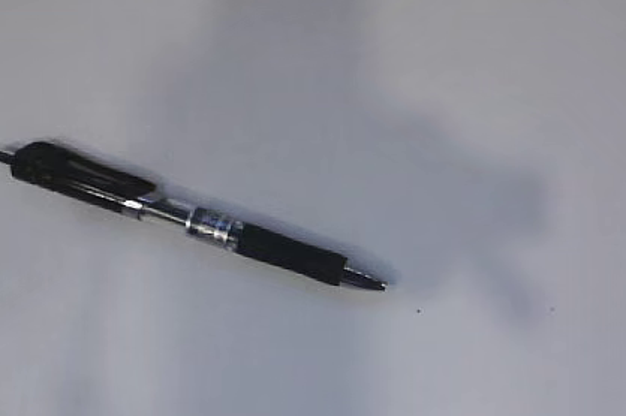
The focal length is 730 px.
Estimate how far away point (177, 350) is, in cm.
27.1
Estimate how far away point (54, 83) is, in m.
0.267
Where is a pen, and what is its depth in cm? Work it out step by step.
Location: (47, 165)
Edge pixels: (2, 149), (380, 279)
Apparent size = √((380 − 2)² + (279 − 149)²) = 400 px
Actual size ≈ 14.6 cm
Depth = focal length × actual size / apparent size = 730 × 14.6 / 400 = 26.6 cm
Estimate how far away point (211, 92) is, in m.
0.263
